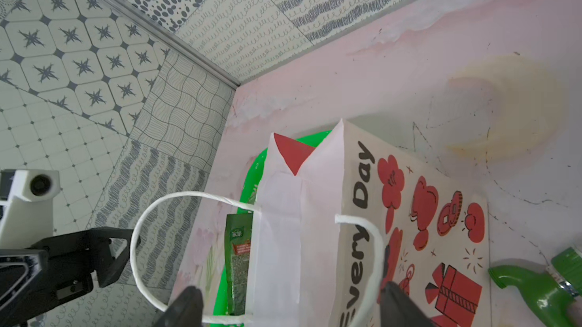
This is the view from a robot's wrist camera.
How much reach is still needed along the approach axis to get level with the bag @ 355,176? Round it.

9 centimeters.

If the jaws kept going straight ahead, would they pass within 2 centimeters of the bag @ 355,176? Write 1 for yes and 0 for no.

0

